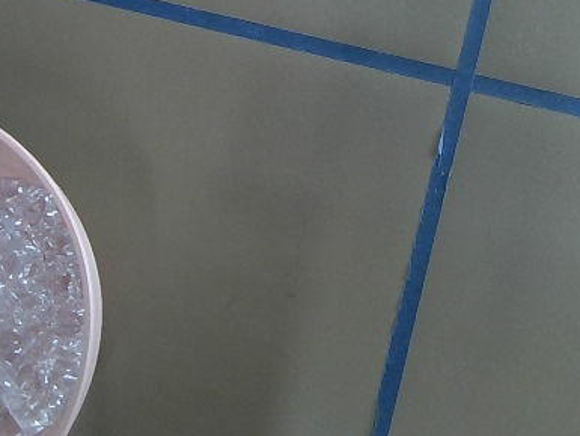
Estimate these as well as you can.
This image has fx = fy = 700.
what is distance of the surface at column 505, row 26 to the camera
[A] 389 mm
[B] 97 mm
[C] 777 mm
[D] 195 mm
[A]
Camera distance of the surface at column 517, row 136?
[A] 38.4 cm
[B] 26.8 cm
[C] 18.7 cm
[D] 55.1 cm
[A]
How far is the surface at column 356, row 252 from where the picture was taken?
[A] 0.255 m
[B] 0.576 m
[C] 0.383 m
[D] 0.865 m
[C]
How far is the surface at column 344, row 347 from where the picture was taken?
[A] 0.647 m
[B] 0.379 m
[B]
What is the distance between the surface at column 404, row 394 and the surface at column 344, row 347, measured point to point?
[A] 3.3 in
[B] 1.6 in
[B]
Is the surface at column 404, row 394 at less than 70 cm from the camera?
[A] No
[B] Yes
[B]
